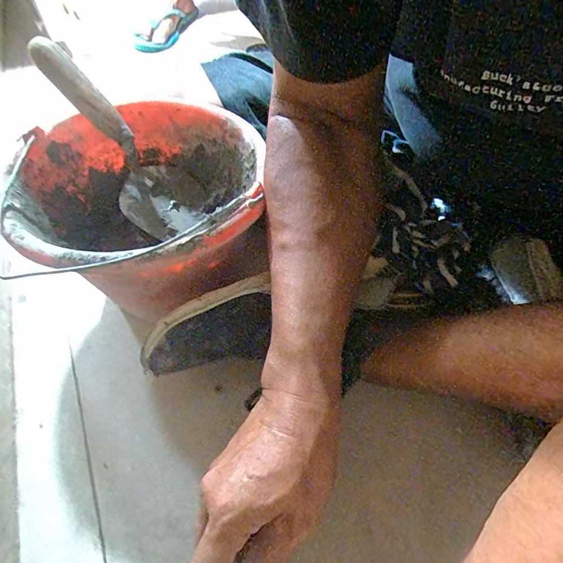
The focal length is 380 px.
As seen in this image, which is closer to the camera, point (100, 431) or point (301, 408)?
point (301, 408)

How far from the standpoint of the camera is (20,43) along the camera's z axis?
3.704 feet

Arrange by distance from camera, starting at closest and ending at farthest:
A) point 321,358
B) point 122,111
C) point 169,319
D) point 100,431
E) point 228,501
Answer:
point 228,501 → point 321,358 → point 169,319 → point 100,431 → point 122,111

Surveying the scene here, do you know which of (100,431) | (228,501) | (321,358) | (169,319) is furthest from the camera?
(100,431)

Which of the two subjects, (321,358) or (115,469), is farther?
(115,469)

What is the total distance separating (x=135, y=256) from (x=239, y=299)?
9.5cm

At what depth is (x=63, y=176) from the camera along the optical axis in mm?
404

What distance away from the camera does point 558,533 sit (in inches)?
6.64

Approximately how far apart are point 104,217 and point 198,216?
106mm

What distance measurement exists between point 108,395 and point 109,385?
11 mm

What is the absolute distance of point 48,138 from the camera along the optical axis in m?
0.389

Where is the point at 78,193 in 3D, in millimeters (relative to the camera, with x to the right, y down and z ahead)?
(-225, -97, 418)

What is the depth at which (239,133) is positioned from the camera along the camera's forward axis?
0.394 meters

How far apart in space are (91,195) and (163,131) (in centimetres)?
10.9

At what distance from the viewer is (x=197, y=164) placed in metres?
0.442

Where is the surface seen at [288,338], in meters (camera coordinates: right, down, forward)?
(0.005, 0.042, 0.280)

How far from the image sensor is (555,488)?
17.7 centimetres

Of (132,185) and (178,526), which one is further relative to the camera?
(132,185)

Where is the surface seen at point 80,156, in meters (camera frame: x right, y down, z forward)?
(-0.222, -0.139, 0.418)

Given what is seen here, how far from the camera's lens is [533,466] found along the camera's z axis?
0.636 ft

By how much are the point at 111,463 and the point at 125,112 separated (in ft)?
1.174

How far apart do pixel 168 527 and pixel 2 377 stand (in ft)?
0.717

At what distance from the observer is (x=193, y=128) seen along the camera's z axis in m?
0.426
